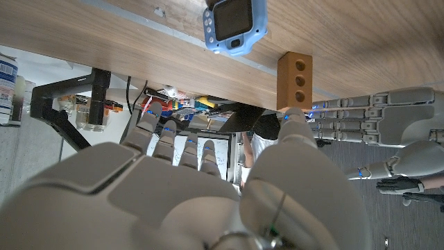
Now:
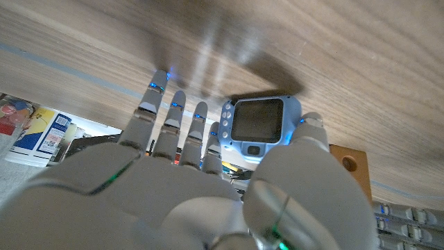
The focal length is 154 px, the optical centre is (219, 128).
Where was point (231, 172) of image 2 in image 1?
[208, 110]
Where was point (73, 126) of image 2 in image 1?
[21, 79]
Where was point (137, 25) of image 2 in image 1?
out of view
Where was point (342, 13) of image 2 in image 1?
out of view
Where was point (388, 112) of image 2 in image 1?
[323, 8]
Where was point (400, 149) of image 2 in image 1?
[333, 48]
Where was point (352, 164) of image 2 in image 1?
[302, 65]
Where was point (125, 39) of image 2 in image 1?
out of view
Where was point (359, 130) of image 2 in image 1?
[306, 31]
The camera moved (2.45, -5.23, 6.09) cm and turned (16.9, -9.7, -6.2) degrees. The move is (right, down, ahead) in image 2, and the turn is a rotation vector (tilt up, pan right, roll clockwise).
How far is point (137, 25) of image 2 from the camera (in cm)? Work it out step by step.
Match in image 1: out of view, so can't triangulate
Estimated depth: about 11.8 cm
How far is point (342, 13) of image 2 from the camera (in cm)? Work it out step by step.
Match in image 1: out of view, so can't triangulate
Estimated depth: about 8.3 cm
